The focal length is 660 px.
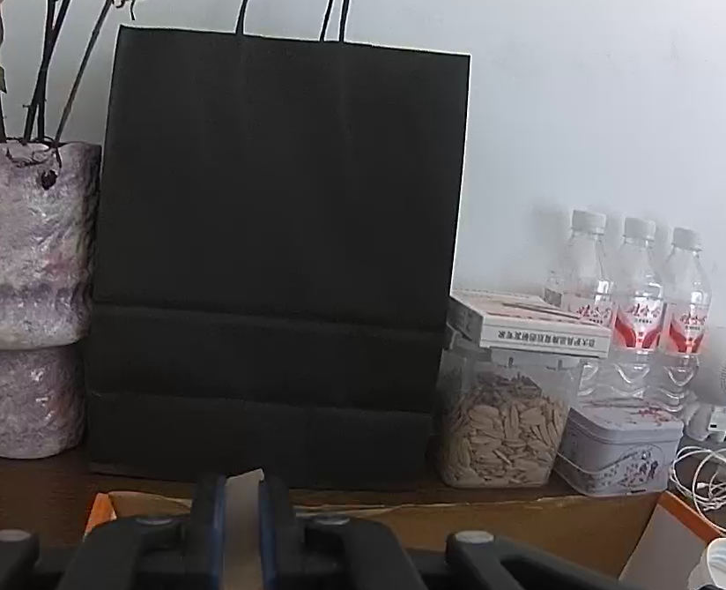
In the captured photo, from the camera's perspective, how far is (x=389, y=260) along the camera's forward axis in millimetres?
463

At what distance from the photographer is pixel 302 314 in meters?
0.461

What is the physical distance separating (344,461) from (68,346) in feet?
0.740

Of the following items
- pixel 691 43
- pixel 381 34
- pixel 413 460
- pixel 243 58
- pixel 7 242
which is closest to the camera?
pixel 7 242

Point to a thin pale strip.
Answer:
(245,568)

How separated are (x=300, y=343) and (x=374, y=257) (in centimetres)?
8.0

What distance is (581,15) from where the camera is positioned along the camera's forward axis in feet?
1.878

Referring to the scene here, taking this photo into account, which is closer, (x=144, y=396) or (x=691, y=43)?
(x=144, y=396)

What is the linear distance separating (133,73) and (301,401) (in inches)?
10.34

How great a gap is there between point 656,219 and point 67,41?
577 millimetres

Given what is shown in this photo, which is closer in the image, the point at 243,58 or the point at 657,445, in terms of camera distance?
the point at 243,58

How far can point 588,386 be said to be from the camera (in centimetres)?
58.9

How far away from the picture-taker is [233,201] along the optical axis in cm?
44.2

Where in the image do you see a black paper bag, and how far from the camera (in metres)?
(274, 268), 0.453 metres

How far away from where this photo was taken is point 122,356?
1.454ft

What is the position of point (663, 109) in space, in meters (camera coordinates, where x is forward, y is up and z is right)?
(0.607, 0.188, 0.315)

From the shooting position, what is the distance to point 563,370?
0.492 metres

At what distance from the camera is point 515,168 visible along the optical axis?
588mm

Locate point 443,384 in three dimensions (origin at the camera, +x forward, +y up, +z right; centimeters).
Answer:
(52.1, -7.0, 6.5)
